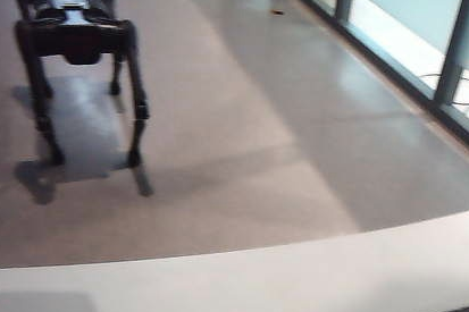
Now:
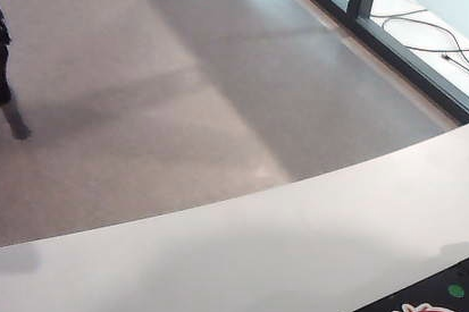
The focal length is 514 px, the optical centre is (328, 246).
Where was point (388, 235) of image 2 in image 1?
[451, 274]
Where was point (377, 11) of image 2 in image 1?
[461, 100]
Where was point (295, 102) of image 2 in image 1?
[379, 177]
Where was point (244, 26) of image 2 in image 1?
[338, 110]
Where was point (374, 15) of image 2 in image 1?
[457, 102]
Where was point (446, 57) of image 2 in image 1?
out of view
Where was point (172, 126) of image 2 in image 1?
[269, 192]
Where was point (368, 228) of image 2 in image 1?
[434, 267]
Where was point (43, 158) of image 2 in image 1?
[161, 213]
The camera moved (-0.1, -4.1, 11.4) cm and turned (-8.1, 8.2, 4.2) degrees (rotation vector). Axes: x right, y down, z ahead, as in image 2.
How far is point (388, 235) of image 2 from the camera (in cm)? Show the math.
Match in image 1: (451, 274)
Lens distortion: small
Corrected for the turn = (451, 274) rotated by (8.1, -8.2, -4.2) degrees = (375, 195)
Parallax in y = 195 - 235 = -40 px
Pixels from centre = 195 - 246 = -51 px
Depth = (focal length * move down - pixels from centre * move ahead) / parallax = (514 * (-4.1) - (-51) * 11.4) / (-40) = (-2107.4 - (-581.4)) / (-40) = -1526 / (-40) = 38.1 cm
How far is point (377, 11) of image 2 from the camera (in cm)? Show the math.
Match in image 1: (461, 100)
Lens distortion: small
Corrected for the turn = (461, 100) rotated by (8.1, -8.2, -4.2) degrees = (376, 15)
Parallax in y = 15 - 11 = 4 px, too small to triangulate
Estimated depth ~ 223.2 cm
